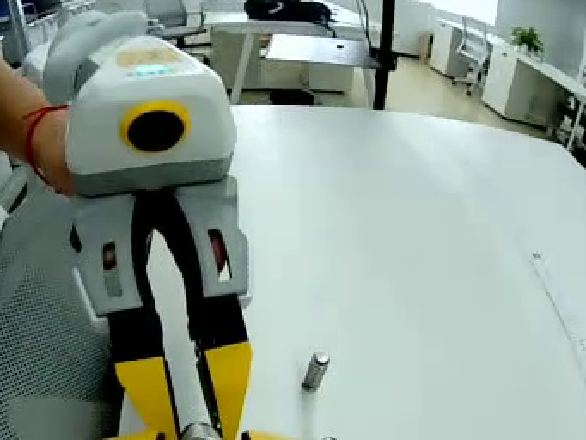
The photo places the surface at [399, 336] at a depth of 370mm.
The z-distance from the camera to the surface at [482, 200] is 602mm.
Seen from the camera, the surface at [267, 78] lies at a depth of 2973mm.
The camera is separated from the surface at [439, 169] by 661mm.
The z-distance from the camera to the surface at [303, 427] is 283mm.
